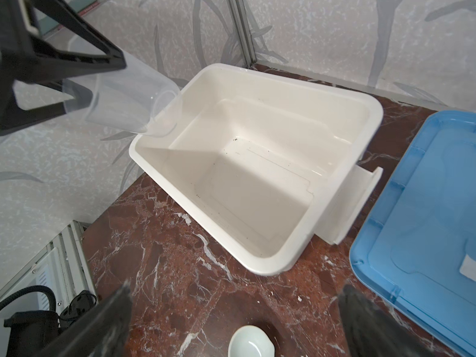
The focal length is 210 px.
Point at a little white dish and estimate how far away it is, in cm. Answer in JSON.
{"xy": [251, 343], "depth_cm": 29.6}
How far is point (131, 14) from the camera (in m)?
0.464
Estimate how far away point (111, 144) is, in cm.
56.2
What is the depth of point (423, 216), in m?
0.308
